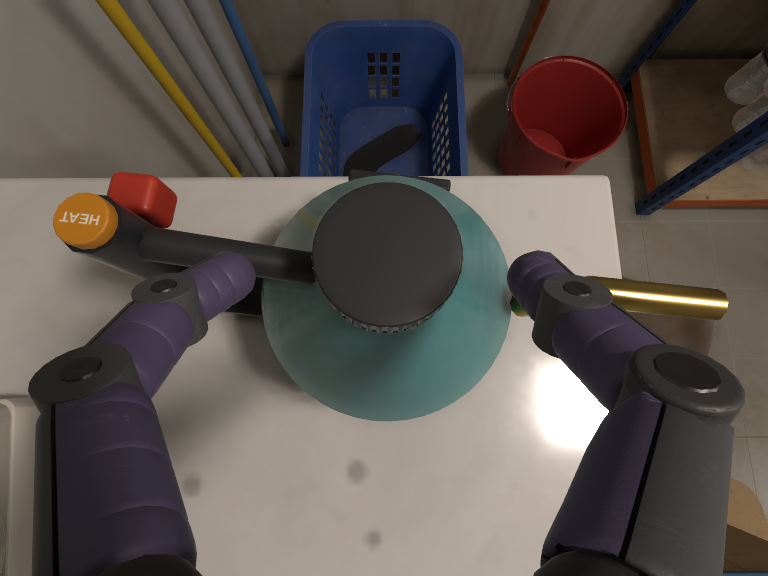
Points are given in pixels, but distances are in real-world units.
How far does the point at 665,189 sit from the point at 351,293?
4.048ft

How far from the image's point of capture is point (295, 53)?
1.239 meters

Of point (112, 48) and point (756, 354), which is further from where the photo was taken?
point (756, 354)

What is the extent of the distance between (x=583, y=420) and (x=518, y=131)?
893 mm

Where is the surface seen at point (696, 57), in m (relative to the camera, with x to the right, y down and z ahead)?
(0.945, -0.697, 1.262)

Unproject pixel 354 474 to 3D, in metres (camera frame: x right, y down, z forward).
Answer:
(-0.020, 0.129, 0.288)

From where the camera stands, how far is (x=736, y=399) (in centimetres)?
7.5

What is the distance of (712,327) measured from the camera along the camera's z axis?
3.651 feet

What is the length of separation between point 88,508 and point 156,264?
161mm

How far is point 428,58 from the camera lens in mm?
1125

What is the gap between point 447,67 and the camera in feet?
3.568

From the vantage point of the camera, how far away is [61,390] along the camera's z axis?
0.079m

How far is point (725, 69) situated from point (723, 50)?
0.072m

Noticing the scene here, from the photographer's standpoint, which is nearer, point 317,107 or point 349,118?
point 317,107

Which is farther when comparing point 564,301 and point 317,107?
point 317,107

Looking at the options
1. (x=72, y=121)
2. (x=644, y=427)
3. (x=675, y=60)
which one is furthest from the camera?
(x=675, y=60)

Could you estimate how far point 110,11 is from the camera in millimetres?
454

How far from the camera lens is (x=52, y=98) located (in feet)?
1.651

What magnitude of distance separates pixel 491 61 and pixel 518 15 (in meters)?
0.169

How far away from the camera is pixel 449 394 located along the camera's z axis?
0.216 meters

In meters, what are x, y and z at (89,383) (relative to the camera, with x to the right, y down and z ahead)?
(-0.057, 0.018, 0.080)

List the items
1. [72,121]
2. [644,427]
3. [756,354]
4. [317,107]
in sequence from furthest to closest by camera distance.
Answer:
1. [756,354]
2. [317,107]
3. [72,121]
4. [644,427]

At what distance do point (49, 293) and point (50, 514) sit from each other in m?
0.330
